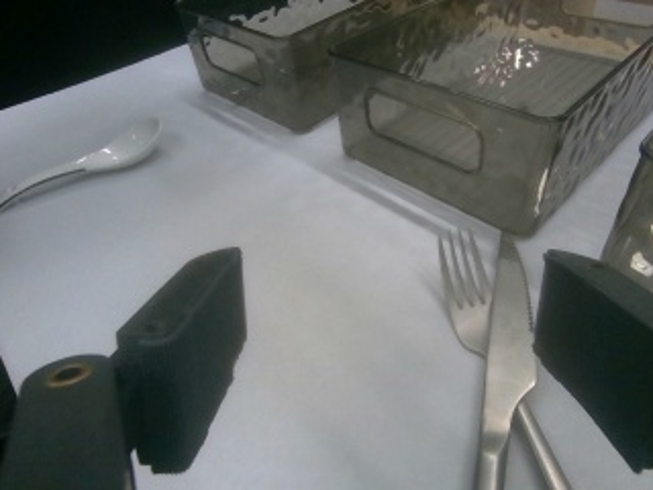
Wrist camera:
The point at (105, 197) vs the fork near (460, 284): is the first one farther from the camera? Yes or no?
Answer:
Yes.
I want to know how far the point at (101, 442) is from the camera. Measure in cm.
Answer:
Approximately 5.1 centimeters.
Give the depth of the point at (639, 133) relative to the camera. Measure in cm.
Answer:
Approximately 30.4 centimeters.
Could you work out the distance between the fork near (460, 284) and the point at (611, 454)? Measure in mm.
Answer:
Approximately 98 millimeters.
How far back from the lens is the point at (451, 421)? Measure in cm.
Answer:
Approximately 18.2 centimeters.
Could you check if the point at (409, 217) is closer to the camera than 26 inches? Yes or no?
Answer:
Yes.
